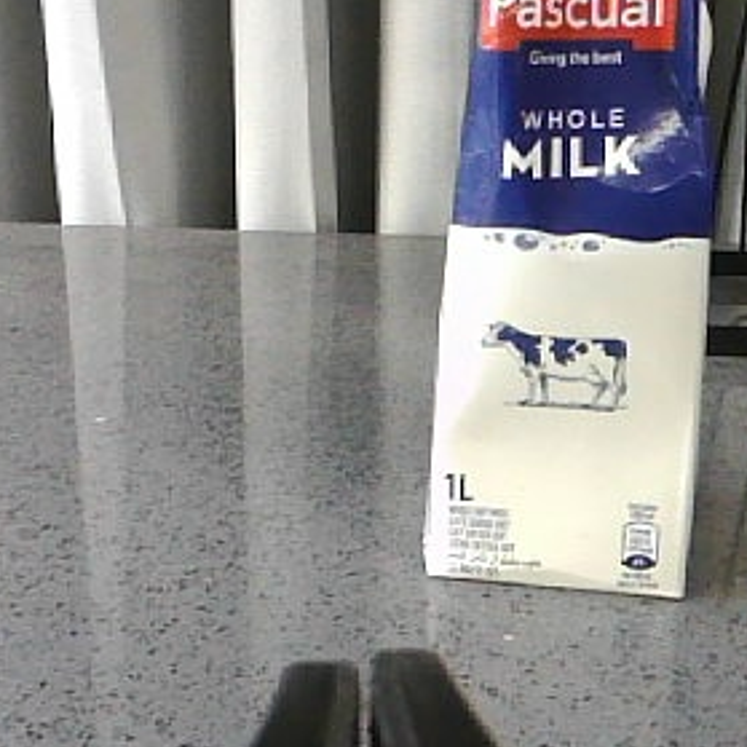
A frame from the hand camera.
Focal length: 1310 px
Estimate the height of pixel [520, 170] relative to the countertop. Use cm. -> Pixel [520, 170] is 12.1 centimeters above the countertop.
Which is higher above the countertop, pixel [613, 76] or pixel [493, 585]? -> Of pixel [613, 76] and pixel [493, 585], pixel [613, 76] is higher.
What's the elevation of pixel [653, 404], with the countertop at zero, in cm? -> Relative to the countertop, the height of pixel [653, 404] is 5.8 centimeters.
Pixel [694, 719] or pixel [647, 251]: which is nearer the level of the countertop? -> Of pixel [694, 719] and pixel [647, 251], pixel [694, 719] is lower.
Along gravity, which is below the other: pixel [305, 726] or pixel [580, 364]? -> Of pixel [305, 726] and pixel [580, 364], pixel [580, 364] is lower.
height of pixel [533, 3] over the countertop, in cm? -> Relative to the countertop, the height of pixel [533, 3] is 16.4 centimeters.
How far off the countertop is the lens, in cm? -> The camera is 19.5 centimeters above the countertop.
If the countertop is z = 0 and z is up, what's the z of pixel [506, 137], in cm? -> Pixel [506, 137] is 13.0 centimeters above the countertop.
